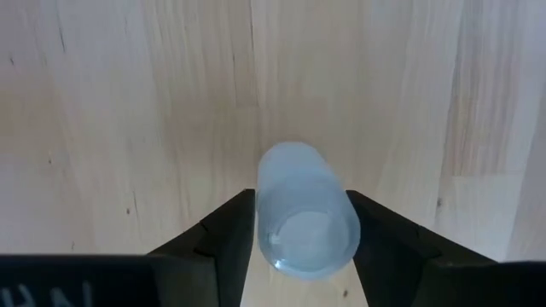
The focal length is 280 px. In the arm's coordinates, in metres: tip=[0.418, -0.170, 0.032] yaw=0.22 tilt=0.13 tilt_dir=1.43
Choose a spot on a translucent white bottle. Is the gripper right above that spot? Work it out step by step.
Translucent white bottle: pixel (303, 209)
Where the gripper would land: (301, 204)
Error right in the picture ≈ -0.003 m
Error up in the picture ≈ 0.009 m
Picture right, in the arm's axes = (cos(yaw), sin(yaw)) = (cos(0.22), sin(0.22)) = (0.976, 0.218)
Picture up, in the arm's axes = (-sin(yaw), cos(yaw)) = (-0.218, 0.976)
Move = error right · picture right + error up · picture up = -0.003 · (0.976, 0.218) + 0.009 · (-0.218, 0.976) = (-0.005, 0.008) m
Goal = tip + move = (0.418, -0.170) + (-0.005, 0.008) = (0.413, -0.162) m
Length of the move = √((-0.005)² + 0.008²) = 0.009 m
Lined up (within 0.02 m)? 0.009 < 0.02, so yes
